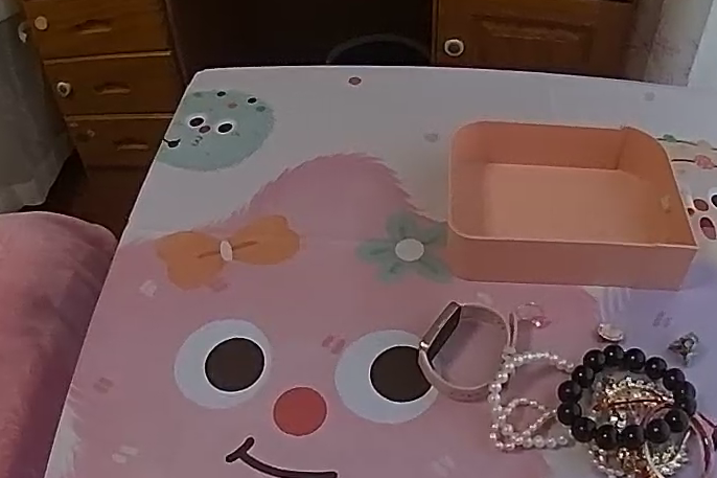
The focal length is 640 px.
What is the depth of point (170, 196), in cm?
51.5
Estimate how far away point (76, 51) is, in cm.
112.0
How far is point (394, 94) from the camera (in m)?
0.599
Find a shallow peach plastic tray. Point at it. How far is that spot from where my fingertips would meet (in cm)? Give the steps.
Where the fingertips would meet: pixel (421, 471), depth ≈ 13.1 cm
Shallow peach plastic tray: pixel (546, 204), depth ≈ 51.0 cm
Forward = object depth - fingertip depth = 51.0 - 13.1 = 37.9 cm
Right of the fingertips ≈ 10.0 cm
Down from the fingertips ≈ -11.5 cm
Total distance = √(forward² + right² + down²) = √(37.9² + 10.0² + (-11.5)²) = 40.8 cm
